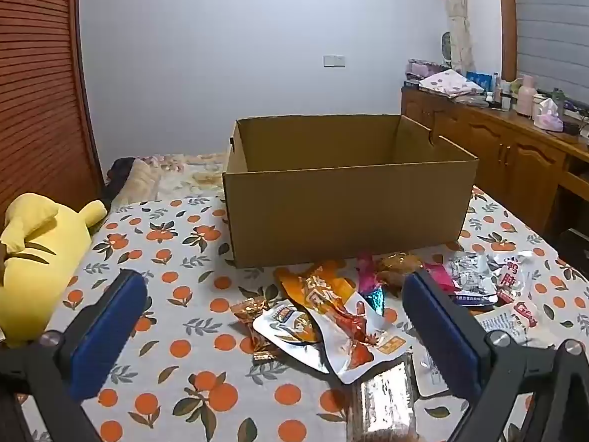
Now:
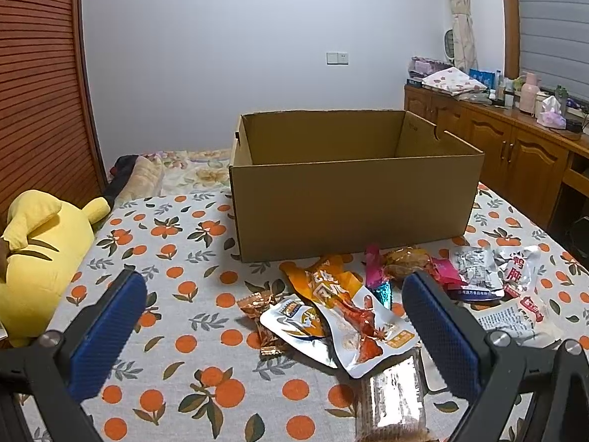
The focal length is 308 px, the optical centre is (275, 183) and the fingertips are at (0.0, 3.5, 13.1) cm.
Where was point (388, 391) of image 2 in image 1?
[378, 396]
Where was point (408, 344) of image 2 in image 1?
[399, 350]
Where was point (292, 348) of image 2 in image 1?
[284, 354]
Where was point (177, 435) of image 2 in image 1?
[172, 438]
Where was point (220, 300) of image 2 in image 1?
[214, 305]
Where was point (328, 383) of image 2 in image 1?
[320, 388]
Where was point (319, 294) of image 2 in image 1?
[312, 300]
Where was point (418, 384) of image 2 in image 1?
[408, 389]
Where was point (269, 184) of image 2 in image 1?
[263, 191]
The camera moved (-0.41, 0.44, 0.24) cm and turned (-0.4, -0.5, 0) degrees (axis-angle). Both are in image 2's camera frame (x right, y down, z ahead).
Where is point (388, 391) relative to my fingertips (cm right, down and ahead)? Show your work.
Same point in image 1: (378, 396)
Lens distortion: too large to triangulate
Depth ≈ 17.1 cm
Right of the camera ≈ 8.0 cm
Down from the camera ≈ 14.7 cm
Offset = (right, down, depth) - fingertips = (8.0, 14.7, 17.1) - (0.0, 3.5, 13.1) = (8.0, 11.2, 4.0) cm
Between the fingers? no
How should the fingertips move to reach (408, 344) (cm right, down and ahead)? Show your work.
Same point in image 1: (399, 350)
Lens distortion: too large to triangulate
Depth ≈ 19.8 cm
Right of the camera ≈ 10.3 cm
Down from the camera ≈ 12.4 cm
Offset = (right, down, depth) - fingertips = (10.3, 12.4, 19.8) - (0.0, 3.5, 13.1) = (10.3, 8.9, 6.7) cm
Between the fingers? no
